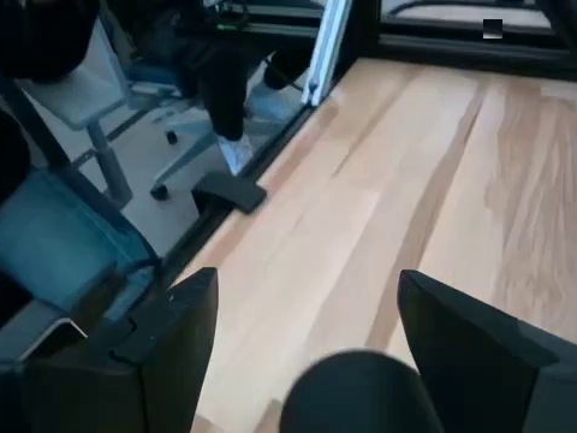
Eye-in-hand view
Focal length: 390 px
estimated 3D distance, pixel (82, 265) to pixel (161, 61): 81 cm
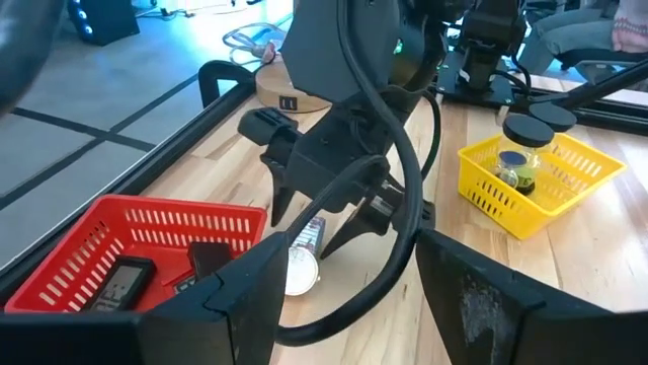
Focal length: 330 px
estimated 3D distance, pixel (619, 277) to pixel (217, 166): 45 cm
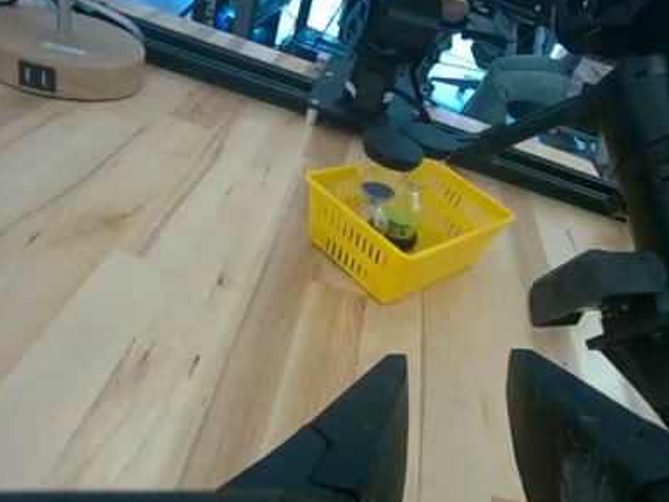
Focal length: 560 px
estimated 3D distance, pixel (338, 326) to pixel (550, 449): 31 cm
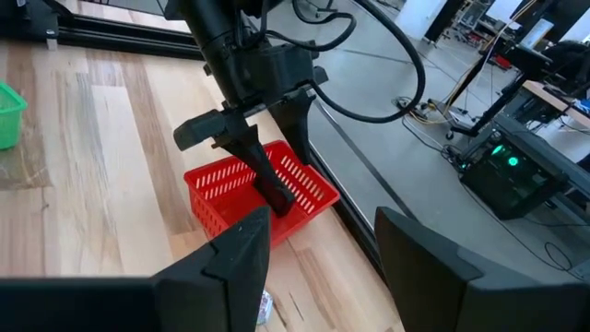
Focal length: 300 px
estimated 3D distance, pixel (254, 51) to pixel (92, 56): 35 cm
